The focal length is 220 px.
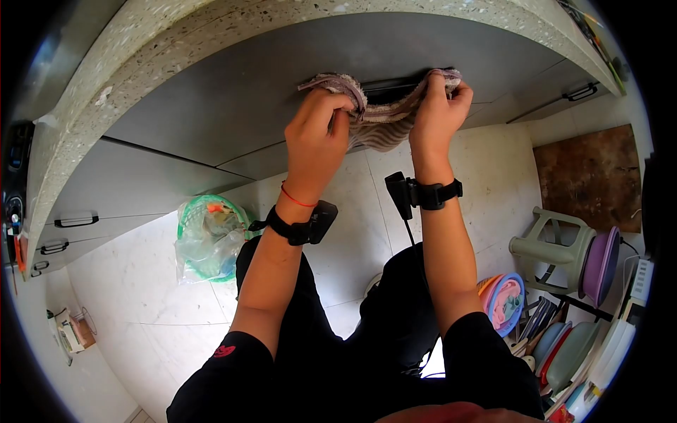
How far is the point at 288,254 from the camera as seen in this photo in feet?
1.004

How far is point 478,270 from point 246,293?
0.978 metres

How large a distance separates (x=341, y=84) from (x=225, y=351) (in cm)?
35.6

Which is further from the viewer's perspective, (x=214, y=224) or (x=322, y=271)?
(x=322, y=271)

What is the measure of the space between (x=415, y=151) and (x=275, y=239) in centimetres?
22.6

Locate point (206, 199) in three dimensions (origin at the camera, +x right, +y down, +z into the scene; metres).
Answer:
(-0.368, -0.028, 0.568)

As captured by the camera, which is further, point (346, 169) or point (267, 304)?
point (346, 169)

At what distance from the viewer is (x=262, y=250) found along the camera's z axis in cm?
30.4

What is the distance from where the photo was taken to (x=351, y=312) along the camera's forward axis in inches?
32.49

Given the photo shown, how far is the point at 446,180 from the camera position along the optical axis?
0.256 m

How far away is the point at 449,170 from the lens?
0.844 feet

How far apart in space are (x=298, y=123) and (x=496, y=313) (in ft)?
3.350

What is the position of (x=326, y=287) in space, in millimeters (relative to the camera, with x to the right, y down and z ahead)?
(-15, 316, 825)

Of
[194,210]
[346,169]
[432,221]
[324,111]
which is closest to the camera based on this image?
[324,111]

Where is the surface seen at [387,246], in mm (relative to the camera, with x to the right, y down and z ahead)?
(224, 150, 829)

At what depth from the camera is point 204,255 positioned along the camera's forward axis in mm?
510

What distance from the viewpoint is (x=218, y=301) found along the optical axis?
2.724 ft

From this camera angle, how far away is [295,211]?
27.9cm

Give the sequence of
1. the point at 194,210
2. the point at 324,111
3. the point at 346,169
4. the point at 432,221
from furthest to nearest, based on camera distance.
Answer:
the point at 346,169 → the point at 194,210 → the point at 432,221 → the point at 324,111

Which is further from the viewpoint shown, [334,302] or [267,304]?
[334,302]

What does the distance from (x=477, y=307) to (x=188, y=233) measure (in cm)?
77.0

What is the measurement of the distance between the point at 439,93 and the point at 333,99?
136mm

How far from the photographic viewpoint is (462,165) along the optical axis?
802 millimetres
